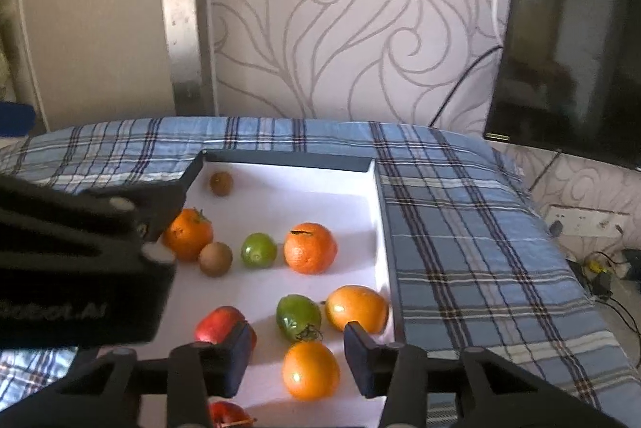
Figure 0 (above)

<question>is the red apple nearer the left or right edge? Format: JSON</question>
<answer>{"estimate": "left"}</answer>
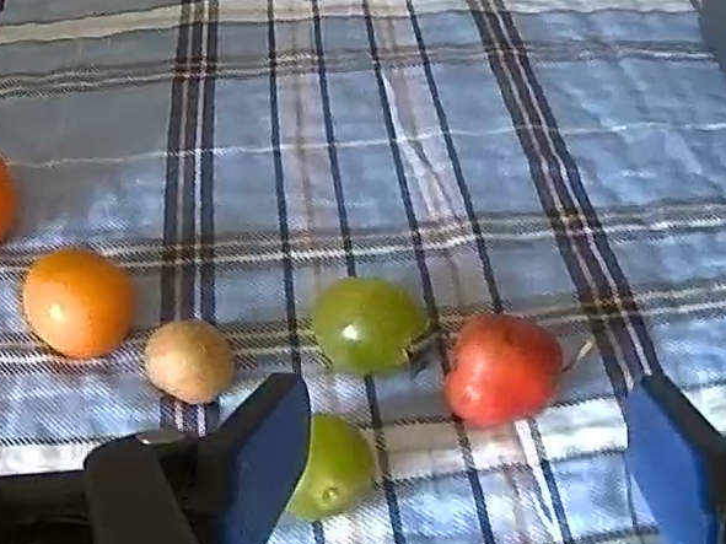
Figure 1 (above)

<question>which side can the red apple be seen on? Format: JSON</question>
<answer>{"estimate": "right"}</answer>
